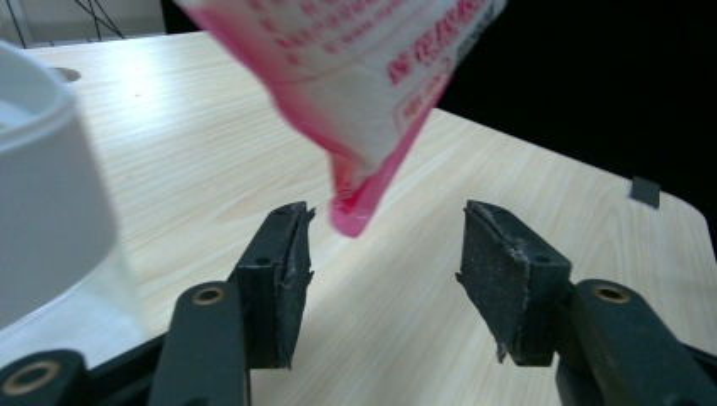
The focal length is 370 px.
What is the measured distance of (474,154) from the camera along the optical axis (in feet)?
1.062

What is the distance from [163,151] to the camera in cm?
25.2

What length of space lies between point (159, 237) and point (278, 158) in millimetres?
105

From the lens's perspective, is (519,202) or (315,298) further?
(519,202)

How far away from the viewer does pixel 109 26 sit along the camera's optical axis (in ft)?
4.339

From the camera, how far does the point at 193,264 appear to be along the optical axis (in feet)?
0.580

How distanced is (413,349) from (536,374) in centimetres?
5.5

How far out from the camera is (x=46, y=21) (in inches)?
47.36

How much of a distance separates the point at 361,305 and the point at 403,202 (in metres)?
0.093

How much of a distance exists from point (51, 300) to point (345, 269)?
5.01 inches

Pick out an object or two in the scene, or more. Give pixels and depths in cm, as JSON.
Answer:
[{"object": "white container", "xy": [43, 185], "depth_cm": 6.8}]

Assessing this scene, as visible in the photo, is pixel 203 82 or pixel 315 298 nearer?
pixel 315 298

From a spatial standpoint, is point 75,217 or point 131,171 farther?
point 131,171

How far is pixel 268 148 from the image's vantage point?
0.908 feet

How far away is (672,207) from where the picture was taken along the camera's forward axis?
0.302 meters

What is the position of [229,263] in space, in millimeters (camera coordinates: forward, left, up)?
(181, 64, -29)

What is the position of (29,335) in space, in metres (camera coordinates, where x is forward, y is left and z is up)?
(0.137, 0.124, -0.050)

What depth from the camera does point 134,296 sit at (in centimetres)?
15.7
